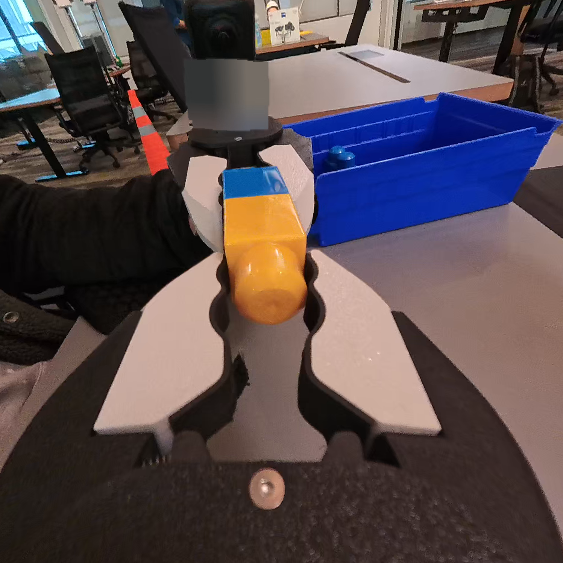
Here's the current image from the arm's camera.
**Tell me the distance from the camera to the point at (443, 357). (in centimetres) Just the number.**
8.0

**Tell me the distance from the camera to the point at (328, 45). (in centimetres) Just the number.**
261.0

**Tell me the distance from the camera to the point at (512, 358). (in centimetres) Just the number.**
25.1

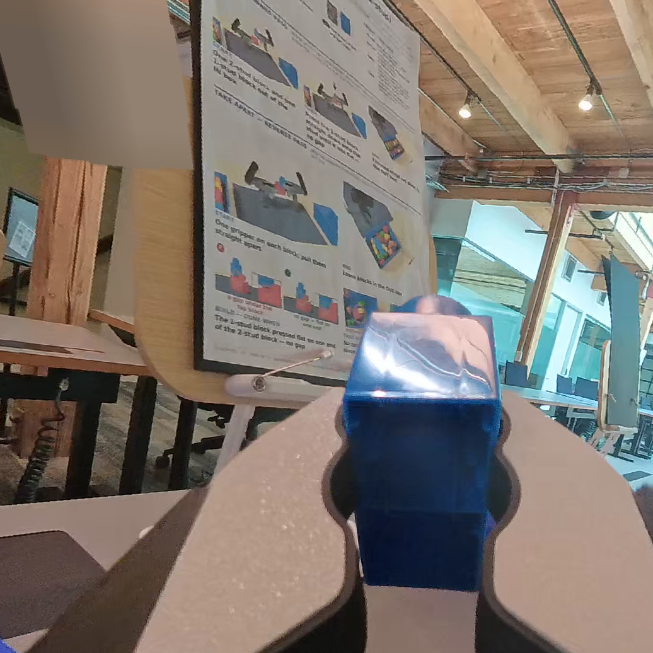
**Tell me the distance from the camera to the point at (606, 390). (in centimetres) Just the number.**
115.6

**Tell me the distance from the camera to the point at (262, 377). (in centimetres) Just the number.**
40.0

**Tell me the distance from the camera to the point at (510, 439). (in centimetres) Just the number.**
9.8

